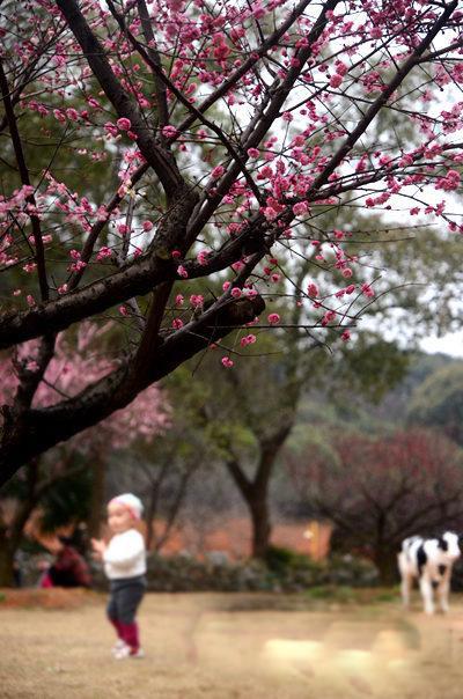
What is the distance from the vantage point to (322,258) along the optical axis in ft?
13.5

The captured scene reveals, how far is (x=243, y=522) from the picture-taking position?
28.0 m

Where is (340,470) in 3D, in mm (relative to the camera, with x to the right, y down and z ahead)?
(2329, 2575, 19781)

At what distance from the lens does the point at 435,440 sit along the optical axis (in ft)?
64.7

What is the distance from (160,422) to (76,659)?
9084mm

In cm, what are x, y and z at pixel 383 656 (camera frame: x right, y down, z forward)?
(132, 267, 806)

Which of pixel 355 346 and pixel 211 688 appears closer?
pixel 211 688

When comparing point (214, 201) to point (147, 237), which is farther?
point (147, 237)

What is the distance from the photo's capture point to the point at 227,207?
5.73 meters

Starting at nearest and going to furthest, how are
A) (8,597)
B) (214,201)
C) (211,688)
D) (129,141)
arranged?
(214,201), (211,688), (129,141), (8,597)

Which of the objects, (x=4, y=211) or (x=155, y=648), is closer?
(x=4, y=211)

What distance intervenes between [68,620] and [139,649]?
3.71 meters

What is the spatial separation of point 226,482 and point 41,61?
22995 mm

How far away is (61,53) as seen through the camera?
484 cm

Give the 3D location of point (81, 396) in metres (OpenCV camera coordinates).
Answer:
(-0.73, 0.23, 4.50)

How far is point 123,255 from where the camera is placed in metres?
4.78

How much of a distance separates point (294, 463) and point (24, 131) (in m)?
14.6

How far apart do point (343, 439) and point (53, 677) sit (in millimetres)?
14094

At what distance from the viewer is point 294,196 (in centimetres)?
408

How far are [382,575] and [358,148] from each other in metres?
15.3

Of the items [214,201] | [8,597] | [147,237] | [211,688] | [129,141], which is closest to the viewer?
[214,201]

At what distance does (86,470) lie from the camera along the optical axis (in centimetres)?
1881

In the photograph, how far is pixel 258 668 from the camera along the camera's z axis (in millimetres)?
7656
